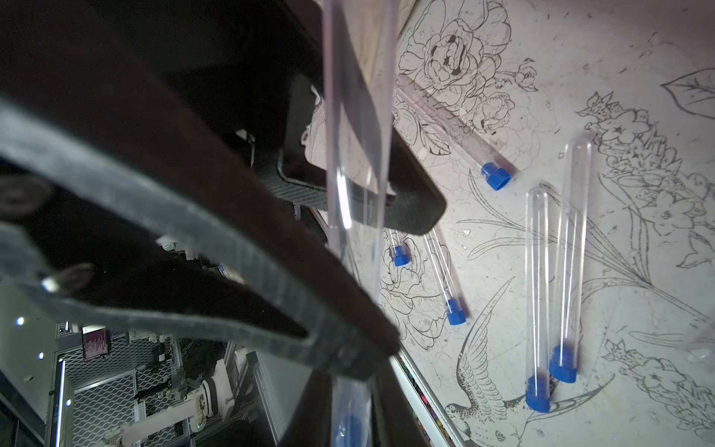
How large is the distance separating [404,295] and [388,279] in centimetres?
2.8

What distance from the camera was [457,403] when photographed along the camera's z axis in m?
0.260

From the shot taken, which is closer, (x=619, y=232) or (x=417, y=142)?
(x=619, y=232)

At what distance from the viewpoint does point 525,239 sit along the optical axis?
0.202 m

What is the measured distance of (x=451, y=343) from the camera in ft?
0.852

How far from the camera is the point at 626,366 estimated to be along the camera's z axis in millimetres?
165

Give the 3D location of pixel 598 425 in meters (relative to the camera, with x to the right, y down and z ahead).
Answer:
(0.175, 0.137, 0.178)

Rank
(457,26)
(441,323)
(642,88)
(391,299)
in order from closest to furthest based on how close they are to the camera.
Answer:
(642,88)
(457,26)
(441,323)
(391,299)

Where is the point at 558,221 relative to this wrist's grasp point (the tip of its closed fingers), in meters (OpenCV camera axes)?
(0.152, -0.049, 0.090)

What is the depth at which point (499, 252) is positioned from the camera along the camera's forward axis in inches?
8.55

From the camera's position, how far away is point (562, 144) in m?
0.181

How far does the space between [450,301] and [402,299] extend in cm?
6.7

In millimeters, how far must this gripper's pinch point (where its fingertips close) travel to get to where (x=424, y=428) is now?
280

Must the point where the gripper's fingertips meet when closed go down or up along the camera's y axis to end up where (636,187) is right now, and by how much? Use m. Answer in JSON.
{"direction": "up", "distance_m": 0.068}

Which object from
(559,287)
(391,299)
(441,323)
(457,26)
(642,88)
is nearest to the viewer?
(642,88)

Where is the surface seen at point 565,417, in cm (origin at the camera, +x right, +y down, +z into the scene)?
(16.4, 14.2, 19.2)

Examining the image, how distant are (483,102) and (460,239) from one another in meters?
0.116

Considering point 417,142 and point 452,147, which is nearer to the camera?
point 452,147

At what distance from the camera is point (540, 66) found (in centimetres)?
18.6

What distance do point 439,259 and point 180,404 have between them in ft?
3.432

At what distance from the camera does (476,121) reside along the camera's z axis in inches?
8.79

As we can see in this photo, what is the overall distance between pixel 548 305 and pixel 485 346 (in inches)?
2.72

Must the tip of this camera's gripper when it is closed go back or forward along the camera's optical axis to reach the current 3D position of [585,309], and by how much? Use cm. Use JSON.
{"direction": "forward", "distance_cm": 8.3}

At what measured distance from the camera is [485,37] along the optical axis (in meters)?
0.212

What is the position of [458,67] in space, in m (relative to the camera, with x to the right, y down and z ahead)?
(0.099, -0.130, 0.232)

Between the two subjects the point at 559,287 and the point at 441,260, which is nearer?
the point at 559,287

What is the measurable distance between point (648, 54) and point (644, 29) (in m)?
0.014
